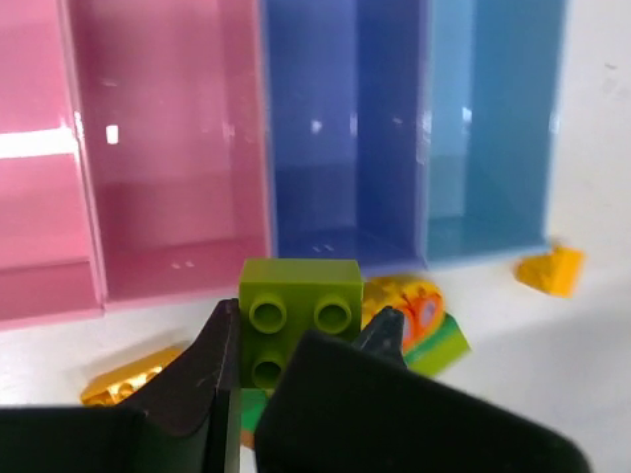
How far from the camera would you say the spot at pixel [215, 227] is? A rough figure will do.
About 29 cm

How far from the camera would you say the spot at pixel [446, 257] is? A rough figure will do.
About 26 cm

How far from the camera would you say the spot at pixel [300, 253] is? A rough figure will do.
About 28 cm

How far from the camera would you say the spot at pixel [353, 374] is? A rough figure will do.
About 4 cm

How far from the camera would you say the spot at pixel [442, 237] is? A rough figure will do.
About 30 cm

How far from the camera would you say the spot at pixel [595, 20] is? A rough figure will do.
About 35 cm

